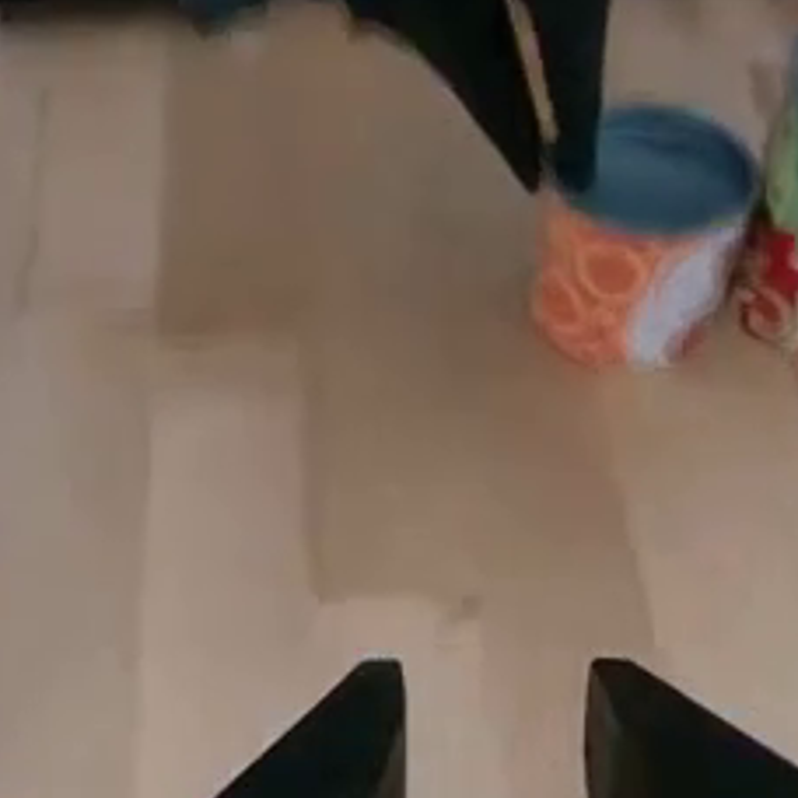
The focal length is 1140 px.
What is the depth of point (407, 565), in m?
0.325
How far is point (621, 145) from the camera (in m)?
0.350
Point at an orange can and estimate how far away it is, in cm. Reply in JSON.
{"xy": [642, 232], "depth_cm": 32.6}
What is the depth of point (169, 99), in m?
0.443
